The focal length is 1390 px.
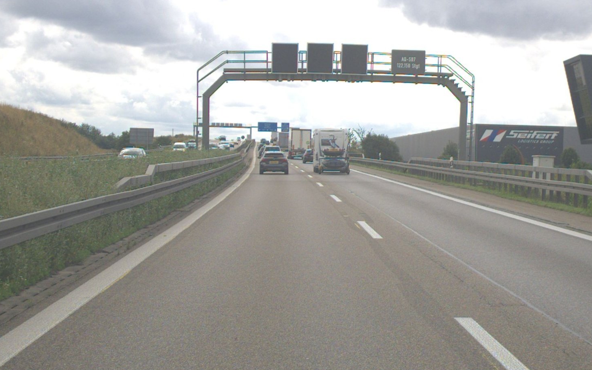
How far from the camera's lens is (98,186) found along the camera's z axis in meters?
23.0

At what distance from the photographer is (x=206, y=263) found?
19.0 m

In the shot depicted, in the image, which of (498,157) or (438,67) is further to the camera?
(438,67)

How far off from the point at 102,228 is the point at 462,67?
5417 centimetres

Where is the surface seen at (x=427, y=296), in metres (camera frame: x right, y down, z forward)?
(1.42, 1.20, 15.00)

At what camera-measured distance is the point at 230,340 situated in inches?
450

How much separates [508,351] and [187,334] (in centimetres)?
273

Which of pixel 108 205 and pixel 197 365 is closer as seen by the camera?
pixel 197 365

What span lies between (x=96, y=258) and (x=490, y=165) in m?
46.4

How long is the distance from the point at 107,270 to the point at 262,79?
5561cm

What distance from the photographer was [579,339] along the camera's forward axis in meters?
11.6

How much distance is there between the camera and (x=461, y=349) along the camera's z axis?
11058mm

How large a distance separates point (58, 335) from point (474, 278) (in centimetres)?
702

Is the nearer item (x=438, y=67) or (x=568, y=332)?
(x=568, y=332)

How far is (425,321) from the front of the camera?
12.8 m

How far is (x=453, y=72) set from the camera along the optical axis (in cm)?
7340

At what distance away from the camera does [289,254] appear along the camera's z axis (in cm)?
2099

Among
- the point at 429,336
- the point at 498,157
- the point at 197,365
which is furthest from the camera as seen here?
the point at 498,157

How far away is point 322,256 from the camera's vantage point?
2040 cm

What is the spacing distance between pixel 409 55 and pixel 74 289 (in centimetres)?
5866

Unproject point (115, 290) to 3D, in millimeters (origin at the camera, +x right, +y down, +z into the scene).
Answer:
(-1987, 1158, 15363)

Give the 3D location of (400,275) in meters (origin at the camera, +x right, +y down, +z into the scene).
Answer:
(1.32, 1.13, 17.55)

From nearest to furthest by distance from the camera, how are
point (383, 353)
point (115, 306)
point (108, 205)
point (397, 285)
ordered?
point (383, 353), point (115, 306), point (397, 285), point (108, 205)
